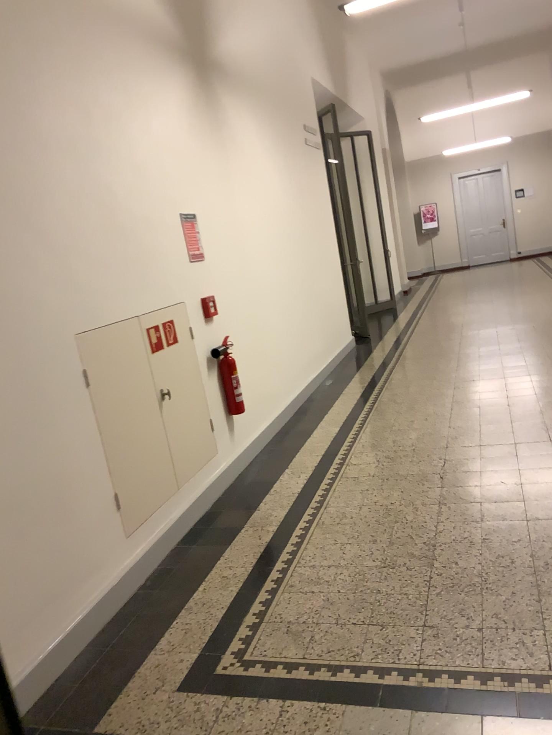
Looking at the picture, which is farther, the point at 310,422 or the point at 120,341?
the point at 310,422

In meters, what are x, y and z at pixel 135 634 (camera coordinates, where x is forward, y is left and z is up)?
(2.47, 0.56, -1.11)

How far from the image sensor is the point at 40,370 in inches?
96.7

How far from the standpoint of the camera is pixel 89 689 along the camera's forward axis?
7.18 ft

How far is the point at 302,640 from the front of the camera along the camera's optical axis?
224cm

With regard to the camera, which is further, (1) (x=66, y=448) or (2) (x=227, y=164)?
(2) (x=227, y=164)

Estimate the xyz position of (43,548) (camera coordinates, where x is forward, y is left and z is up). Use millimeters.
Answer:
(2355, 891, -728)

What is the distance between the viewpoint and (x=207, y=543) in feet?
10.4

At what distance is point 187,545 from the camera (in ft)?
10.4

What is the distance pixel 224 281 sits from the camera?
4.40 m

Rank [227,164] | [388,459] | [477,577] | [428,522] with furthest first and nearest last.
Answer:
[227,164]
[388,459]
[428,522]
[477,577]

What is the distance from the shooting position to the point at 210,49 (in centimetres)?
461

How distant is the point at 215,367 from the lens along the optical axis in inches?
159

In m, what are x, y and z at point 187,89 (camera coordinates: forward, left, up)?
(4.13, 0.59, 1.83)

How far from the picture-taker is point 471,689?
1875 mm

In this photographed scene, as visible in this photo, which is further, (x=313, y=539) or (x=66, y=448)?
(x=313, y=539)

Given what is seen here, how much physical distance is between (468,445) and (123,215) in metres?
2.46

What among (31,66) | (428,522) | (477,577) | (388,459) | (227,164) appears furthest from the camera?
(227,164)

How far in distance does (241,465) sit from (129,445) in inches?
51.5

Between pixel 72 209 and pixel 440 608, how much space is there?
7.49ft

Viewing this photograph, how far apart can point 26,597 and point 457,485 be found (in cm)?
217

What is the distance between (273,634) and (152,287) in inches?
76.5

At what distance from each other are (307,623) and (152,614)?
0.70m
